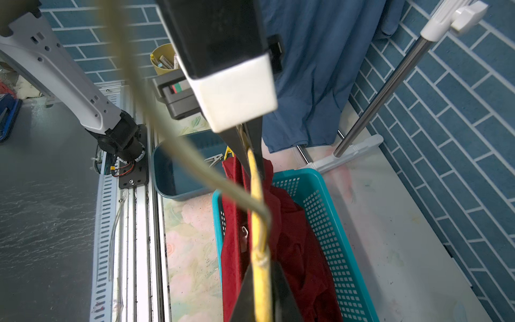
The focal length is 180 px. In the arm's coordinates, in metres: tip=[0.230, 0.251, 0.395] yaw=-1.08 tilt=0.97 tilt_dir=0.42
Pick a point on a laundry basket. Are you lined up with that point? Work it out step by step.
Laundry basket: at (303, 182)
Spot straight below the gripper: (261, 270)
Error right in the picture ≈ 0.138 m
Error up in the picture ≈ 0.189 m
Picture right, in the arm's axes = (cos(yaw), sin(yaw)) = (cos(-1.08), sin(-1.08)) = (0.471, -0.882)
Picture up, in the arm's axes = (-sin(yaw), cos(yaw)) = (0.882, 0.471)
Move = error right × picture right + error up × picture up = 0.138 × (0.471, -0.882) + 0.189 × (0.882, 0.471) = (0.232, -0.033) m
Goal = tip + move = (0.230, 0.251) + (0.232, -0.033) = (0.462, 0.218) m
Distance to move = √(0.232² + (-0.033)²) = 0.234 m
Lined up (within 0.02 m)? 0.234 ≥ 0.02, so no
